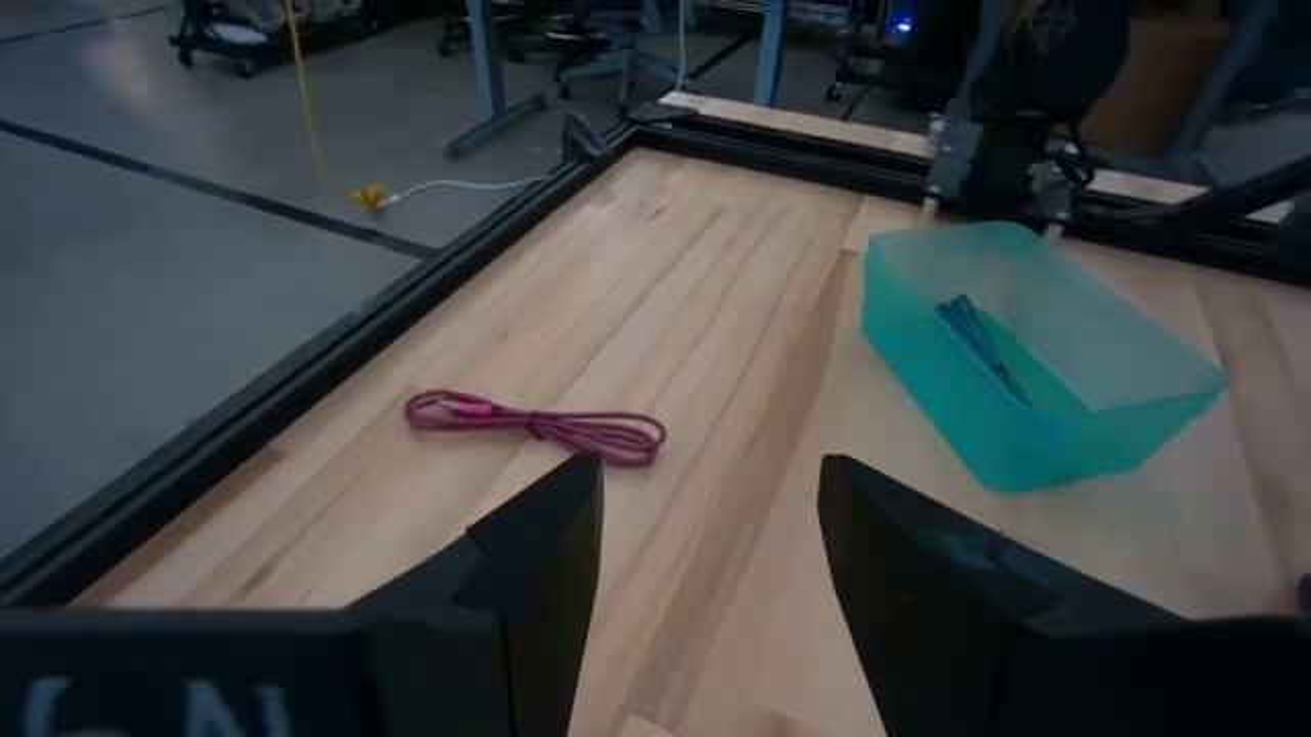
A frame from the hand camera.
Not the length, the width: how wide is the teal tray at (1117,381) (inches)? Round it. Say it as you would aloud. Eight inches.
Which is the more distant of the black frame rail at (115,521) and the teal tray at (1117,381)? The teal tray.
